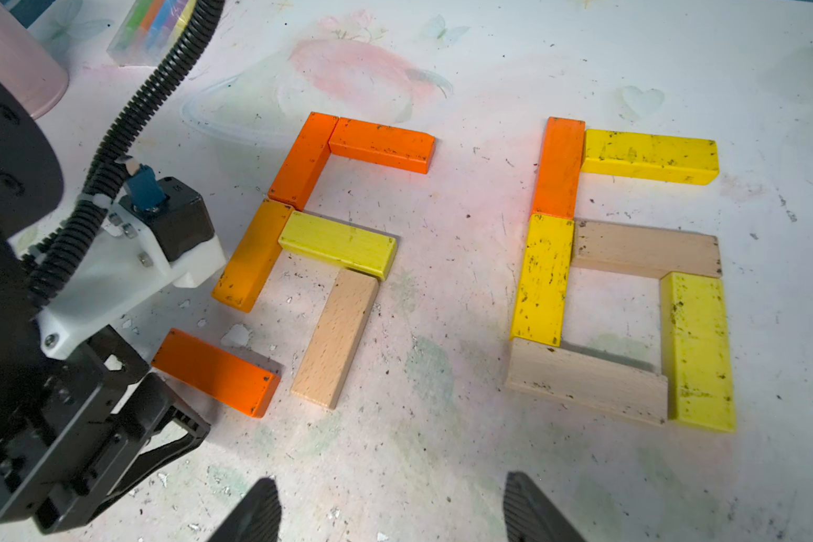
[request] From the tips of the fingers, how far is it to the yellow block at pixel x=694, y=311, in cm?
[reply] 23.7
[request] Would moving the gripper 7.3 cm in its pointing direction leave it still before the yellow bar at pixel x=536, y=325? True or false?
[reply] true
[request] Does the end effector need a leftward or rightward shift to align with the yellow bar at pixel x=536, y=325?
[reply] right
